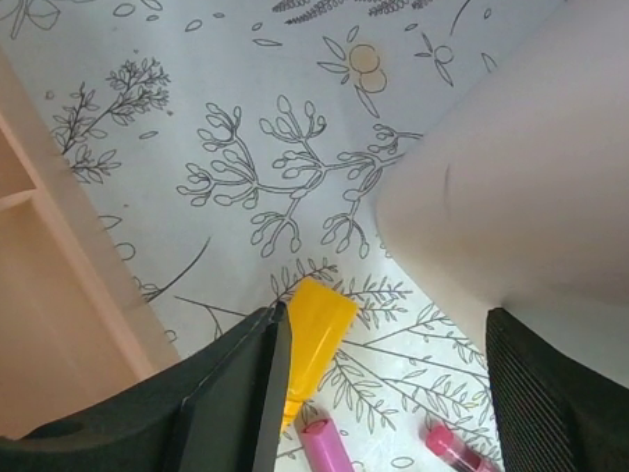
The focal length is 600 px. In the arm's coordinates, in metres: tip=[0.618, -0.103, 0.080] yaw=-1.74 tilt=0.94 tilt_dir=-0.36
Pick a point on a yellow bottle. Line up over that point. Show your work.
Yellow bottle: pixel (322, 312)
Spot straight below the gripper: (352, 304)
Gap right in the image ≈ -0.010 m
Gap up in the image ≈ -0.003 m
Image right, in the arm's axes = (cos(yaw), sin(yaw)) = (cos(-1.74), sin(-1.74)) = (-0.168, -0.986)
Image up, in the arm's axes = (-sin(yaw), cos(yaw)) = (0.986, -0.168)
Move = gap right × image right + gap up × image up = -0.010 × (-0.168, -0.986) + (-0.003) × (0.986, -0.168) = (-0.001, 0.010) m
Target = tip + move = (0.618, -0.103) + (-0.001, 0.010) = (0.617, -0.093) m
Length of the move = √((-0.001)² + 0.010²) = 0.010 m
Lined up before moving (within 0.02 m)? 0.010 < 0.02, so yes
